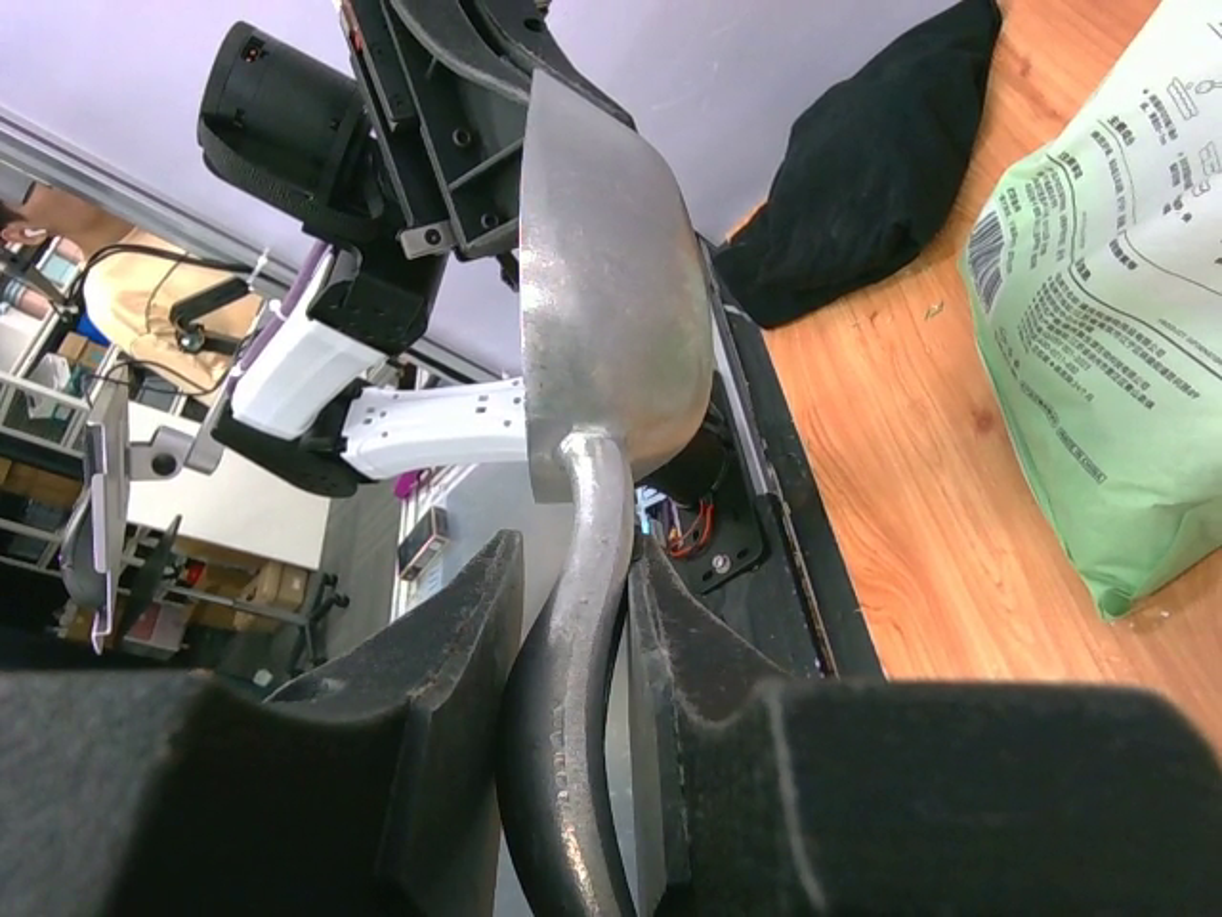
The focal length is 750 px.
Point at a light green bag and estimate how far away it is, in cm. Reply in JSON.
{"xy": [1093, 258], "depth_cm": 31.0}
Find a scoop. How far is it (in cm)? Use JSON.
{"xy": [617, 319], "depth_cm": 14.8}
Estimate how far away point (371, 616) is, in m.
3.284
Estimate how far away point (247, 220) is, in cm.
73.5
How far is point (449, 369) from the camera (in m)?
0.887
